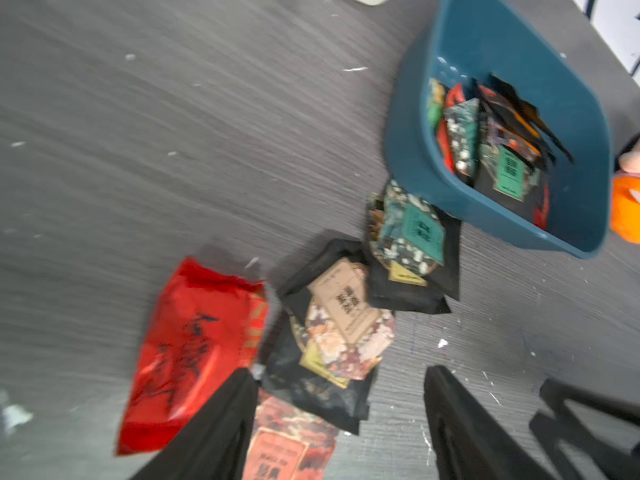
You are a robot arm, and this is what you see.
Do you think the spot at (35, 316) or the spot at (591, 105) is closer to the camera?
spot at (35, 316)
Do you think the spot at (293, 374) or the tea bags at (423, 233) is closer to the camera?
spot at (293, 374)
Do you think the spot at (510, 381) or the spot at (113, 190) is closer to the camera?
spot at (113, 190)
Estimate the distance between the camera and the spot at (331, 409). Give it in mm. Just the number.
181
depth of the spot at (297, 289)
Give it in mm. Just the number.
181
